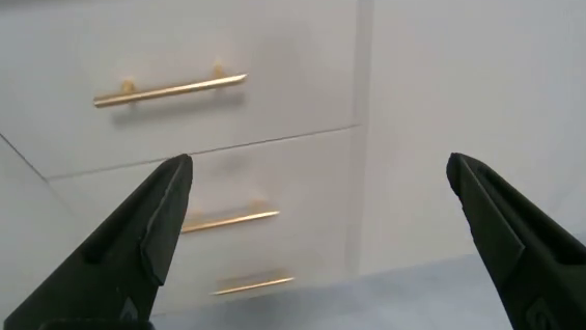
Compute the depth of the surface at (429, 50) in camera coordinates. I need it in centimeters. Answer: 38.7cm.
Which object, the surface at (382, 4) or the surface at (443, 264), has more distance to the camera? Answer: The surface at (443, 264).
Estimate the distance between the camera and the surface at (357, 84). I need it in centimeters. Answer: 40.4cm.
what depth is the surface at (103, 144) at
I need it in centimeters. Answer: 40.1cm.
